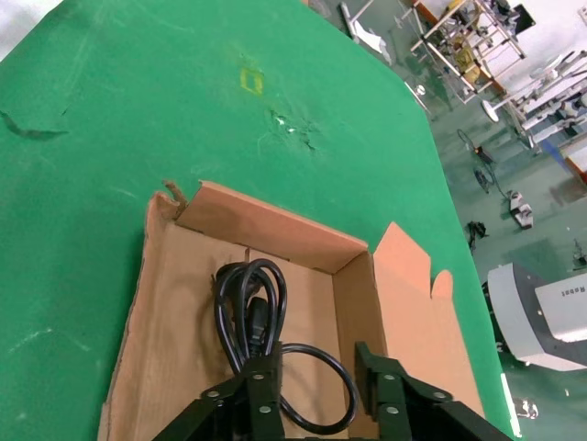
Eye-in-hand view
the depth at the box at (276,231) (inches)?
About 12.2 inches.

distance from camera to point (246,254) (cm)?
That's 32.0 centimetres.

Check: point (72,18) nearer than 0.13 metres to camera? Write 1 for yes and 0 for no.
0

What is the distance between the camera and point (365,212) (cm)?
Estimated at 47.3 centimetres.

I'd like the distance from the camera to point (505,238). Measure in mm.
Somewhere near 3050 millimetres.

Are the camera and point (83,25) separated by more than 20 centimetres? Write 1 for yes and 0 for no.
1

